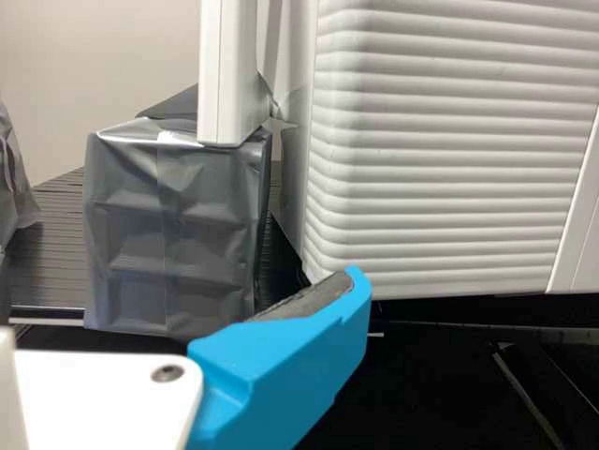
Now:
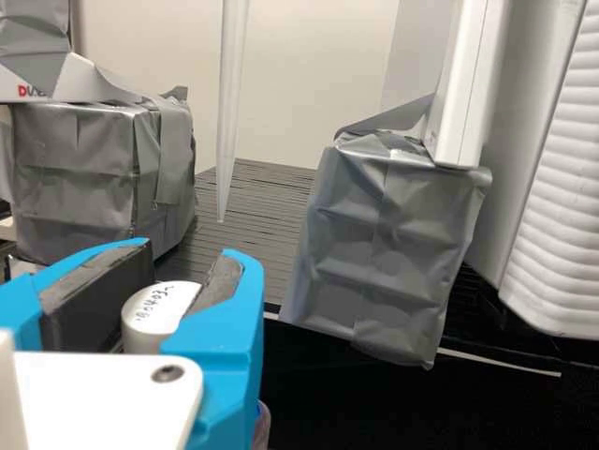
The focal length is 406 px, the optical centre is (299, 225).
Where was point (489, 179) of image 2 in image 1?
[257, 155]
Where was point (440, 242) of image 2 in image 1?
[228, 224]
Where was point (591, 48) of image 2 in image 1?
[326, 12]
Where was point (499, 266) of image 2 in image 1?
[301, 240]
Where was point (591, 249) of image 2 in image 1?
[352, 215]
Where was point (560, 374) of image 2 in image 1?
[383, 334]
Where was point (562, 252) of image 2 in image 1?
[329, 220]
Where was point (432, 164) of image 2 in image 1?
[200, 144]
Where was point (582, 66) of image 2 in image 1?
[323, 32]
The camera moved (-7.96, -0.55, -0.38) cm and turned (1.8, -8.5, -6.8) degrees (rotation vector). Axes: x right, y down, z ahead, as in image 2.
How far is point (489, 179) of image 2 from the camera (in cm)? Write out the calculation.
Same point in image 1: (257, 155)
Lens distortion: small
Corrected for the turn = (257, 155) rotated by (-1.8, 8.5, 6.8) degrees = (325, 167)
Disparity in x = 325 - 489 = -164 px
Pixels from centre = 325 - 299 = 26 px
Depth = (focal length * move right - pixels from centre * move ahead) / disparity = (406 * (-7.96) - 26 * (-0.38)) / (-164) = (-3231.76 - (-9.88)) / (-164) = -3221.88 / (-164) = 19.6 cm
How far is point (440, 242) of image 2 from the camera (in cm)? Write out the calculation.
Same point in image 1: (228, 224)
Lens distortion: small
Corrected for the turn = (228, 224) rotated by (-1.8, 8.5, 6.8) degrees = (289, 232)
Disparity in x = 289 - 440 = -151 px
Pixels from centre = 289 - 299 = -10 px
Depth = (focal length * move right - pixels from centre * move ahead) / disparity = (406 * (-7.96) - (-10) * (-0.38)) / (-151) = (-3231.76 - 3.8) / (-151) = -3235.56 / (-151) = 21.4 cm
